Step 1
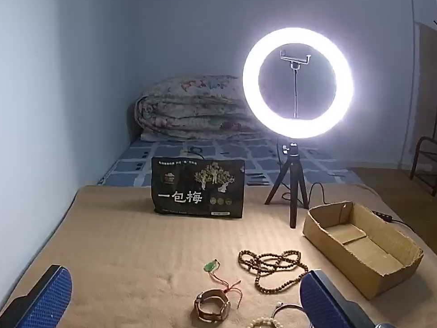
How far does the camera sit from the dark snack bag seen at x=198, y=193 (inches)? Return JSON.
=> {"answer_in": 27.4}
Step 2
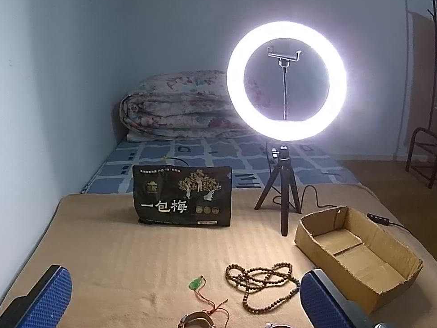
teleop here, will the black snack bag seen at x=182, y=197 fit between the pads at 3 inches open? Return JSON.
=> {"answer": false}
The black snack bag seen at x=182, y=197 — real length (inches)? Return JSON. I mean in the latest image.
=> {"answer_in": 9.3}
